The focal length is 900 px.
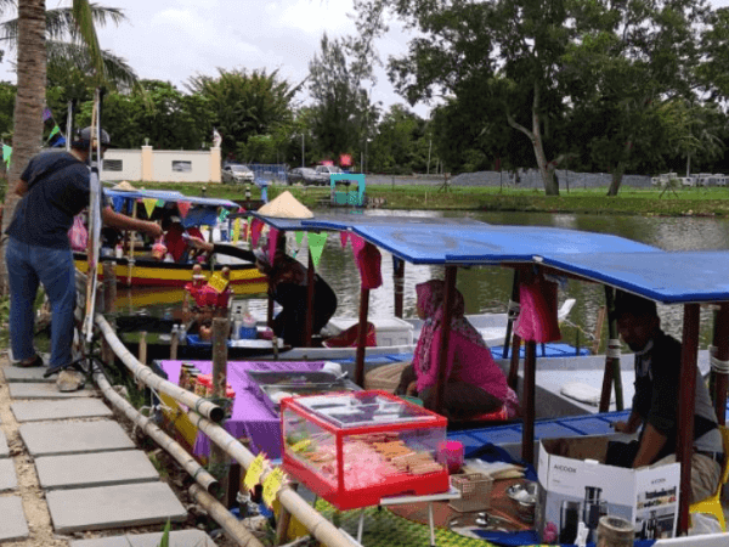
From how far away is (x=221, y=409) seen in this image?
5.34 metres

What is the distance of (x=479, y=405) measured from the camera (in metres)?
7.00

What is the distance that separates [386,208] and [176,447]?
39345mm

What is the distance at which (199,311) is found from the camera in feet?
33.4

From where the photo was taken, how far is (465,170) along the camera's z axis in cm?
7494

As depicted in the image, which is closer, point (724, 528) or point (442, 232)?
point (724, 528)

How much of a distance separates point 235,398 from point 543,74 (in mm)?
43412

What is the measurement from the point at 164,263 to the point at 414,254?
1367 cm

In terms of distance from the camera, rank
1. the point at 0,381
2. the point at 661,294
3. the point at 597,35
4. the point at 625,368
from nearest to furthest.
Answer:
the point at 661,294 < the point at 0,381 < the point at 625,368 < the point at 597,35

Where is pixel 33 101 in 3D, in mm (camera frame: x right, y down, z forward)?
(-4263, -2214, 11594)

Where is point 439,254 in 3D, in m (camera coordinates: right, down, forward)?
(0.48, -0.12, 5.73)

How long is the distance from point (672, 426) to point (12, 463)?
4.02 meters

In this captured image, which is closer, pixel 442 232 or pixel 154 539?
pixel 154 539

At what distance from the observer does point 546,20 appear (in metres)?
46.6

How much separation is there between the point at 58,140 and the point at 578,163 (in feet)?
165

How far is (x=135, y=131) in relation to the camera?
54938 mm

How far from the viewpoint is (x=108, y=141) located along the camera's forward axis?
786 cm

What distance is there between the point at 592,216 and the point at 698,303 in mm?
39225

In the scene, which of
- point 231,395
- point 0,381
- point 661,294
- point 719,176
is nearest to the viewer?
point 661,294

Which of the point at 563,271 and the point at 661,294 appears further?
the point at 563,271

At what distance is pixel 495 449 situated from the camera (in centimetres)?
609

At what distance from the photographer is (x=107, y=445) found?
6.18m

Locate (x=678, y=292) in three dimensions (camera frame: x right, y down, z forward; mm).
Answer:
(1519, 91, 4355)
